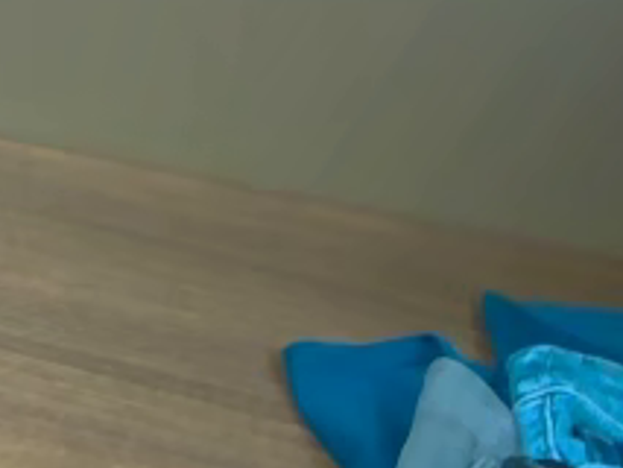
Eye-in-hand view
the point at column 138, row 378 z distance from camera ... 43.0 cm
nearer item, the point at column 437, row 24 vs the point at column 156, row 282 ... the point at column 156, row 282
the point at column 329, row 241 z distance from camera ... 59.6 cm
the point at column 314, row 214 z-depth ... 62.4 cm
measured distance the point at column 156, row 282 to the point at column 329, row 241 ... 13.0 cm
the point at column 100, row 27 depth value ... 57.6 cm
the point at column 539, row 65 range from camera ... 60.1 cm
